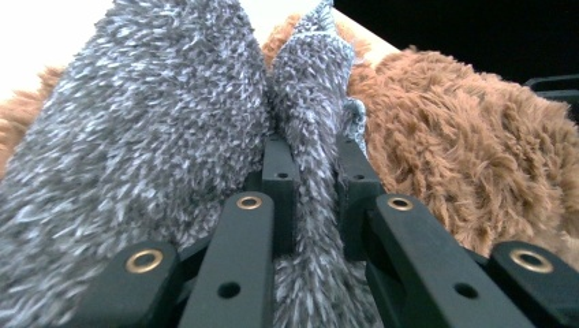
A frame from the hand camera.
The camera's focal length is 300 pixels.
**Which one is more in the foreground, point <115, 260> or point <175, 125>?**
Point <115, 260>.

**What's the depth of point <329, 107> in this frame?**
About 112 mm.

**Between point <115, 260> and point <175, 125>, how far is it?**
About 65 mm.

**Depth-wise, which is further back, point <518, 243> or point <86, 138>?**
Point <86, 138>.

**Depth of point <148, 48> from the viewer?**
About 124 mm.

